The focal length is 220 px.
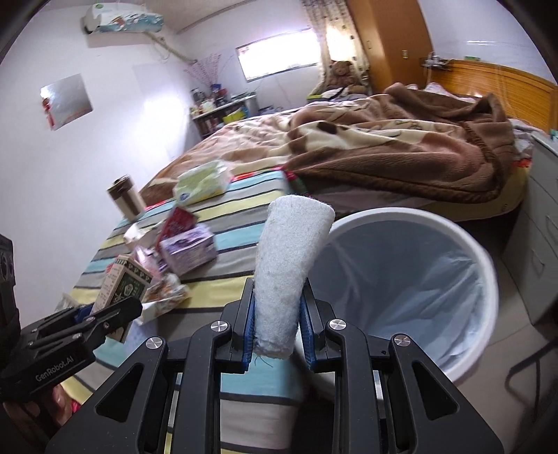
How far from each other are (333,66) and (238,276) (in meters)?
2.60

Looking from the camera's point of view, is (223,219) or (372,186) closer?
(223,219)

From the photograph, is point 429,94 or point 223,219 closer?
point 223,219

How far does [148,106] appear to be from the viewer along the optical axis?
5.063 feet

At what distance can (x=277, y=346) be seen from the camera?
0.09 metres

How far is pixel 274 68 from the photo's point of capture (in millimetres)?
2096

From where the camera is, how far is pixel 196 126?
2.30 meters

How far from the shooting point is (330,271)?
28.6 cm

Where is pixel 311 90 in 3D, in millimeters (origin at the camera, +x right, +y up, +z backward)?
(472, 1730, -2190)

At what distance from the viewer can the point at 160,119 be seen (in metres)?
1.71

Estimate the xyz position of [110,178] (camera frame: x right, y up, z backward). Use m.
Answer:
(-1.204, 0.390, -1.216)

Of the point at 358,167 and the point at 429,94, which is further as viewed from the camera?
the point at 429,94

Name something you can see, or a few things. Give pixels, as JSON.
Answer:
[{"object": "white bin", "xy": [485, 265]}]

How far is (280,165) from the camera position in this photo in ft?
2.07

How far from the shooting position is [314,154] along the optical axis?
61.9cm

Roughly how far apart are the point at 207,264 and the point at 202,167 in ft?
0.93

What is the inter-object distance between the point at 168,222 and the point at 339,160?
0.43m

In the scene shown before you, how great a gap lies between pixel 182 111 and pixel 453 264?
2.65 m
